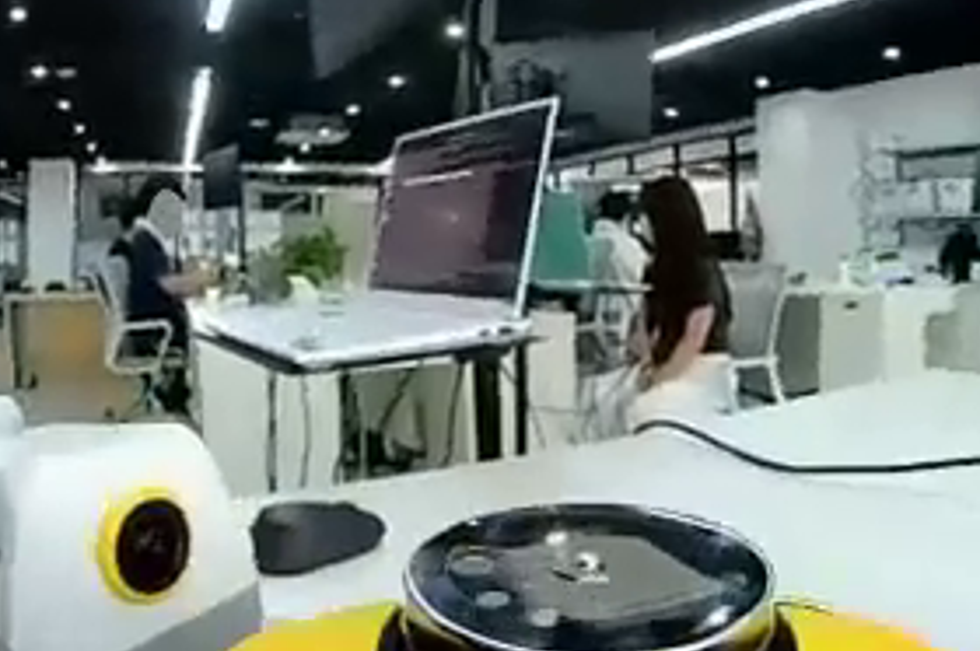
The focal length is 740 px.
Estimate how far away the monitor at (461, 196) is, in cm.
91.5
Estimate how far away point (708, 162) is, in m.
5.919
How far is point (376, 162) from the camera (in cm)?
552.9
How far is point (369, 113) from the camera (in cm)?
545.2
